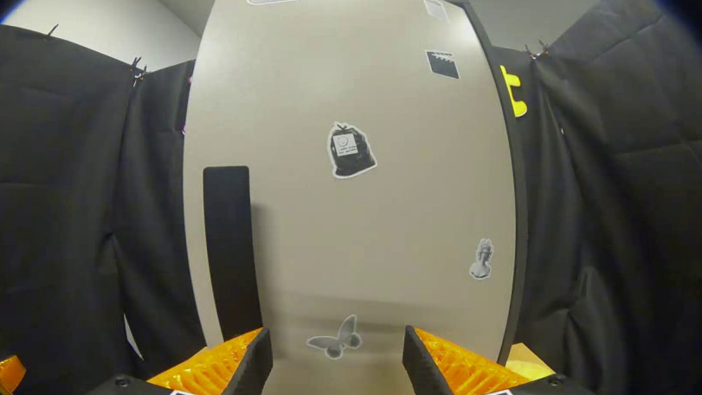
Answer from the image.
Camera-to-door located at column 353, row 229 range?
A) 8.8 centimeters
B) 26.1 centimeters
C) 12.6 centimeters
D) 18.1 centimeters
B)
What's the distance from my viewpoint to the spot at column 294, row 92?
A) 26.3 centimeters
B) 41.8 centimeters
C) 16.5 centimeters
A)
What's the range from the camera to the spot at column 542, row 252?
A) 79.1 centimeters
B) 123.9 centimeters
A)
how far apart the spot at column 454, row 327 and the spot at column 173, row 216
A) 188.8 centimeters
B) 88.9 centimeters
B)
I need to know: is the spot at column 523, row 231 nearer the camera than the spot at column 150, row 388 is?
A) No
B) Yes
A)
Kindly provide the distance between the spot at column 294, row 92 and the door located at column 353, row 229.
A) 34.9 centimeters
B) 11.7 centimeters
C) 16.9 centimeters
D) 24.3 centimeters
C)
Which of the spot at column 173, row 216 or the spot at column 454, row 327 is the shorter distance from the camera?
A) the spot at column 173, row 216
B) the spot at column 454, row 327
B)
